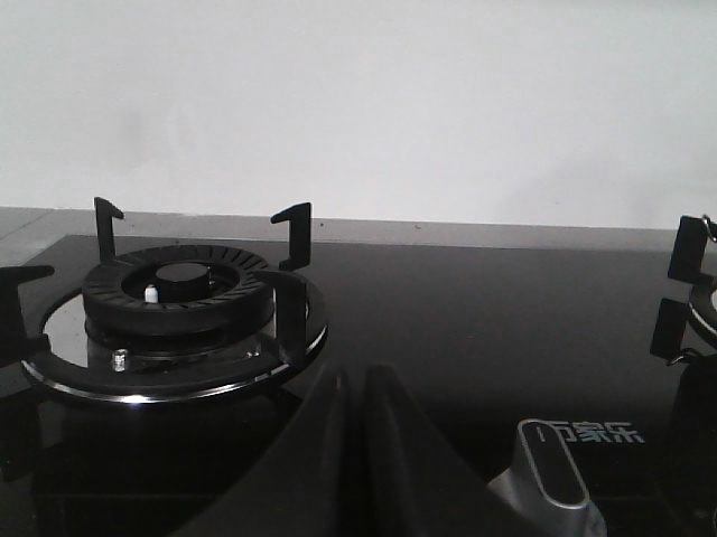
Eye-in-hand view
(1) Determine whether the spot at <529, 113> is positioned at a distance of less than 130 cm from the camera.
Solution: yep
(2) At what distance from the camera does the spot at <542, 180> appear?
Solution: Depth: 60 cm.
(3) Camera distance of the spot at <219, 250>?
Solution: I'd estimate 39 cm.
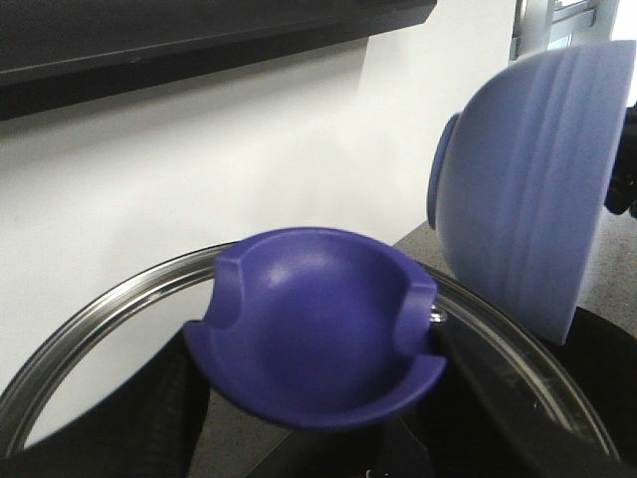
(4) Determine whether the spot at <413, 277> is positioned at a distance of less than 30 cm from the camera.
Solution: yep
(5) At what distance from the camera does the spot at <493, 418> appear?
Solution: Depth: 8 cm.
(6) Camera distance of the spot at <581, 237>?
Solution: I'd estimate 22 cm.
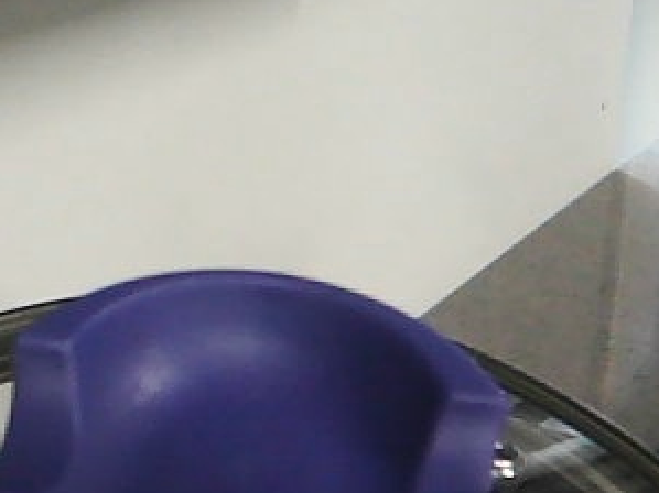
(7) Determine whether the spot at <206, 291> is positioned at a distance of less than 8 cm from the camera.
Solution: nope
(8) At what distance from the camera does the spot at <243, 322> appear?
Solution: Depth: 13 cm.
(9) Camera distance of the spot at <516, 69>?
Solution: I'd estimate 73 cm.
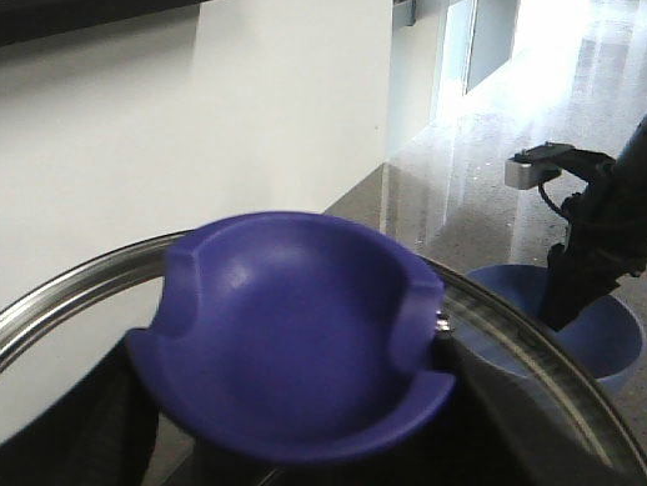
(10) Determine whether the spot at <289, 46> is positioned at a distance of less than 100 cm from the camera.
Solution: yep
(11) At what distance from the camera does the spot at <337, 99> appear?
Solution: Depth: 74 cm.
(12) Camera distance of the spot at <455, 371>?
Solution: I'd estimate 11 cm.
